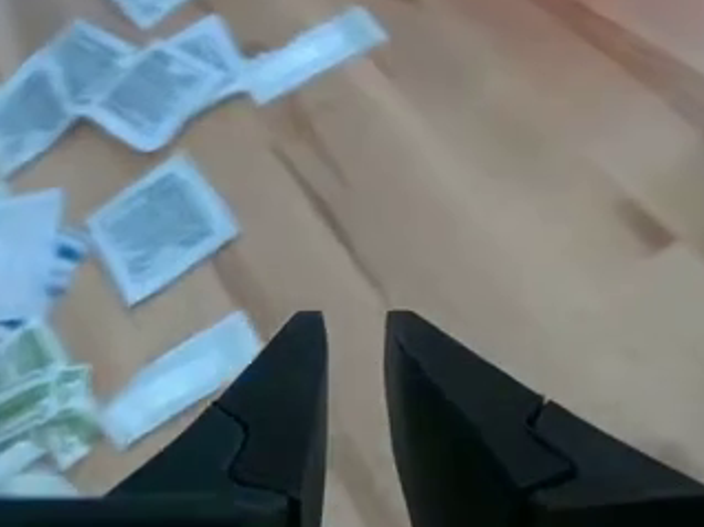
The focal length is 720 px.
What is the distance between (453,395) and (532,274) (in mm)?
161

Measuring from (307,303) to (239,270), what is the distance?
0.030m

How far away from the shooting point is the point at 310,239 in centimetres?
25.9

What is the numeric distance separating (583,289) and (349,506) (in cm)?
9.8

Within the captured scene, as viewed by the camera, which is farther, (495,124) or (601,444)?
(495,124)

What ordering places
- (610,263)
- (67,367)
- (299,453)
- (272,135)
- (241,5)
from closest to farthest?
(299,453) < (610,263) < (67,367) < (272,135) < (241,5)

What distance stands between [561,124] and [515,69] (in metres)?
0.030

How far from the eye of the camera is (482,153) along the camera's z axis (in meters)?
0.260

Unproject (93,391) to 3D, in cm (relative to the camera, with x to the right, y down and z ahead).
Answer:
(-9.1, 4.5, 24.8)

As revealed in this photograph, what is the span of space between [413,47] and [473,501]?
23.8cm

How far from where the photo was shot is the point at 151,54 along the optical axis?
0.314 m

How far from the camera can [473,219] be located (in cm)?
24.9

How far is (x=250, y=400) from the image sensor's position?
7.7cm

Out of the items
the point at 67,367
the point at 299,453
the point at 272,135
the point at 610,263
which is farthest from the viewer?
the point at 272,135

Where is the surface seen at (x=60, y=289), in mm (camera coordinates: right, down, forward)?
(-112, 10, 270)

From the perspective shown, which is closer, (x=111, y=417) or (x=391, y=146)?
(x=111, y=417)

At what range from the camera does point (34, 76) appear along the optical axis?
326mm

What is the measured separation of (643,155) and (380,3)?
0.126 metres

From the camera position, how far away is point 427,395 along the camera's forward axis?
3.58 inches

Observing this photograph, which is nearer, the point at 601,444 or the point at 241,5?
the point at 601,444

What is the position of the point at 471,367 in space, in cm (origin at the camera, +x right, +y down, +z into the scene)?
(1.4, 1.3, 9.0)

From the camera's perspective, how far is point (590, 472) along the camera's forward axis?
65 millimetres

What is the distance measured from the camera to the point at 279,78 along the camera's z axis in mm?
295
